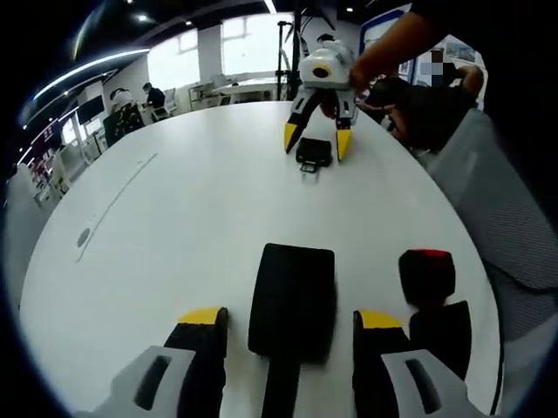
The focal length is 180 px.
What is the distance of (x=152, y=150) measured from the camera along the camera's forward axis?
1.107ft

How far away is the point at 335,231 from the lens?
176 mm

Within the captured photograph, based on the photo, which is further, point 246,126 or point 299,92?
point 246,126

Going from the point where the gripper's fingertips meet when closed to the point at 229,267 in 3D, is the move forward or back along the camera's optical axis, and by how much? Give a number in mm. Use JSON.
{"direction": "forward", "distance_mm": 33}

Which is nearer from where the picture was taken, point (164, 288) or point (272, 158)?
point (164, 288)

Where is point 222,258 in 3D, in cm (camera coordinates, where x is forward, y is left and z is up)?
(15.4, 5.6, -3.2)

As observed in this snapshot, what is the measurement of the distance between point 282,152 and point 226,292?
0.745 feet

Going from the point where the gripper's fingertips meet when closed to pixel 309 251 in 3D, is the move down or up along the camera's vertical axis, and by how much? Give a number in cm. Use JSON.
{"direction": "up", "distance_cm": 3.9}

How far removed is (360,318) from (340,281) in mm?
51

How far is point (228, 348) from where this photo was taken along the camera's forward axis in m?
0.103

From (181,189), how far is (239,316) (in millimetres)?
186

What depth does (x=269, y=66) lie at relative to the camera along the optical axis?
9.795 feet

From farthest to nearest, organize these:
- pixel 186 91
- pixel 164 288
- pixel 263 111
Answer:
pixel 186 91
pixel 263 111
pixel 164 288

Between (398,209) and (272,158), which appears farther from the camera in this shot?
(272,158)

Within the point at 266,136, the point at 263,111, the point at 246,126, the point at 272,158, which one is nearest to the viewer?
the point at 272,158

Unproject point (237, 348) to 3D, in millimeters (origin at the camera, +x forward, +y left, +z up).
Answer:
(104, 34, -89)

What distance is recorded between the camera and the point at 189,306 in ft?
0.402

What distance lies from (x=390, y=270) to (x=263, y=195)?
0.156 meters

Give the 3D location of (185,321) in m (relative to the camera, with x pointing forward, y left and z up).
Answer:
(0.079, 0.055, -0.055)

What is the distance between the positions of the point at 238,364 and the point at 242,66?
4.631 m

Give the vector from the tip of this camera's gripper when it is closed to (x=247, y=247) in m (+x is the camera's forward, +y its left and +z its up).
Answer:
(0.047, 0.039, 0.035)

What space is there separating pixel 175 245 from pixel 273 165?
0.169m

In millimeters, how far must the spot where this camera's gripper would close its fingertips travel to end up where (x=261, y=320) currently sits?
29

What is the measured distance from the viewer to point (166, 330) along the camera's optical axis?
10.5 centimetres

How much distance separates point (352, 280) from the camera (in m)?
0.141

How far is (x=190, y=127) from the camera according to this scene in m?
0.427

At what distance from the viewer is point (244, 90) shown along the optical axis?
1.530 meters
